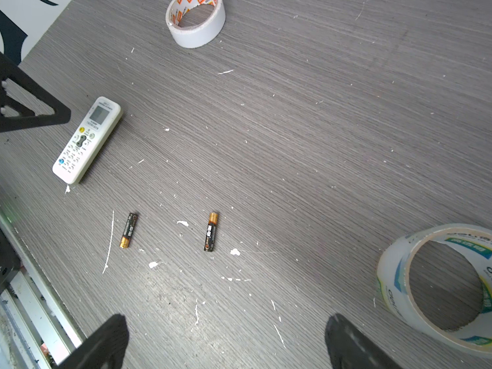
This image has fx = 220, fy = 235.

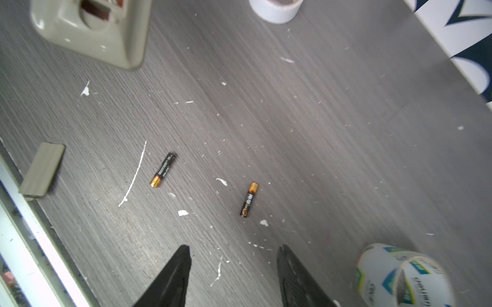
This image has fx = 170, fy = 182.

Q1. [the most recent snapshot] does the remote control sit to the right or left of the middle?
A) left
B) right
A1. A

